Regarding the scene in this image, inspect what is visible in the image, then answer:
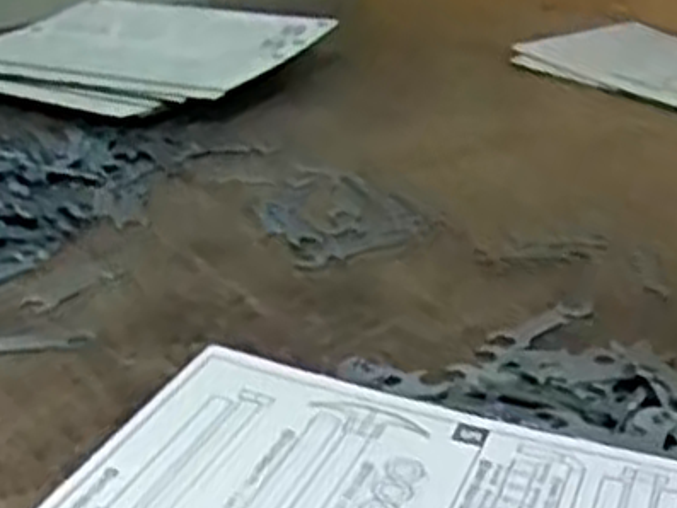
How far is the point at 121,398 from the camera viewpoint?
0.74m

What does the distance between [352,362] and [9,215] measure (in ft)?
1.21

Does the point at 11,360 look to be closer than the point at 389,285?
Yes

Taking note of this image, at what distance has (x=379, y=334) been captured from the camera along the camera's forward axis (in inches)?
31.64

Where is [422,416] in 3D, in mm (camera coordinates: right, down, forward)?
(40, 77, 548)

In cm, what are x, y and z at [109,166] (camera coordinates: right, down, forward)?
(-21.8, -8.4, 110.9)

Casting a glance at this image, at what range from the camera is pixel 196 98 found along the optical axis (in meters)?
1.23

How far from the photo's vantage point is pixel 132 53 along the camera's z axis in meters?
1.40

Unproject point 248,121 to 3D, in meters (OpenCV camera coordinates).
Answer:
(-0.095, -0.139, 1.211)

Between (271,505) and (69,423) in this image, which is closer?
(271,505)

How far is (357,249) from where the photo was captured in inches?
36.70

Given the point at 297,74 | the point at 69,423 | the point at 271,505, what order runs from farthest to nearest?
the point at 297,74, the point at 69,423, the point at 271,505

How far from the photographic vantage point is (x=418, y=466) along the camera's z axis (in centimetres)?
51.0

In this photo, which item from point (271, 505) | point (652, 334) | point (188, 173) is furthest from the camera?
point (188, 173)

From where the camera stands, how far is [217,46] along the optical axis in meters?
1.42

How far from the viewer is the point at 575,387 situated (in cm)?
72.2

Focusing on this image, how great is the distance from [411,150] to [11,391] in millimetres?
584

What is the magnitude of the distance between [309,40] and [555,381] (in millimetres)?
794

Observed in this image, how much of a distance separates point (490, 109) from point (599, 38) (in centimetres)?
30.1

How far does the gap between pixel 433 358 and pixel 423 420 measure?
25.5cm

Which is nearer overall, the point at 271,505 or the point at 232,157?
the point at 271,505

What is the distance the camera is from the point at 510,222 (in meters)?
1.01

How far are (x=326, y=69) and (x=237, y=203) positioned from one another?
0.42 m
